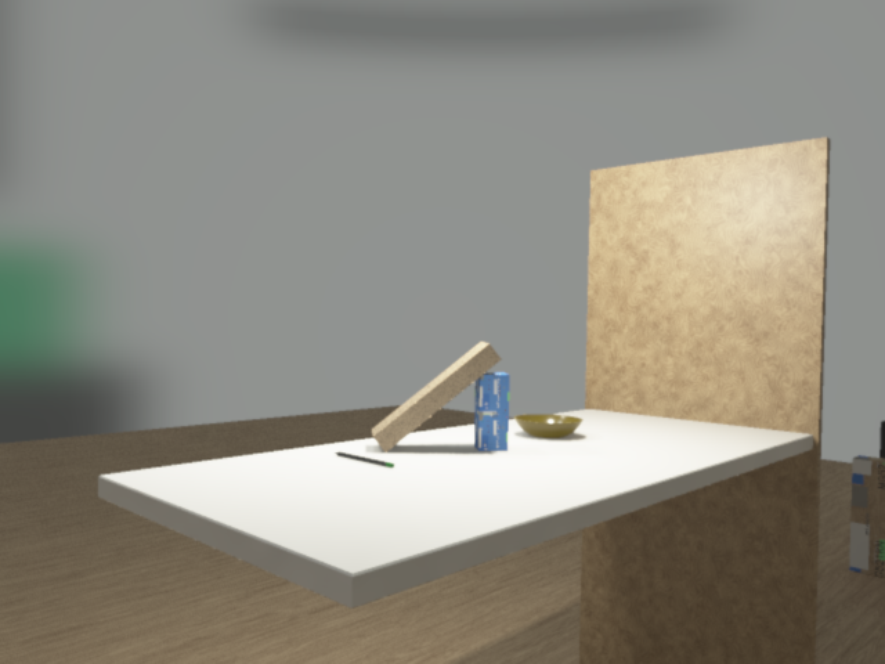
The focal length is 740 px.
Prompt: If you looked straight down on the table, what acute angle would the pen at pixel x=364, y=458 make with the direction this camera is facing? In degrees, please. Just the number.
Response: 47

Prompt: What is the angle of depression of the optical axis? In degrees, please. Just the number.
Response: 1

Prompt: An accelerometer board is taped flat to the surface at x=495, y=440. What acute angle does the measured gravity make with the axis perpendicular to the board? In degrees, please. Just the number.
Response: 90

